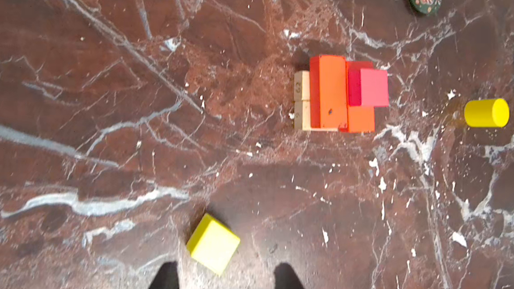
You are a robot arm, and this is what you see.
<question>To put a marker next to the pink-magenta cube seen at [368, 80] on the side farthest from the yellow cylinder seen at [488, 114], should it go on the left or right of the pink-magenta cube seen at [368, 80] in the photo?</question>
<answer>left</answer>
<question>If the camera swivels sideways, in which direction, left or right, does the yellow cylinder seen at [488, 114] get centred before it is lost?</question>
<answer>right</answer>
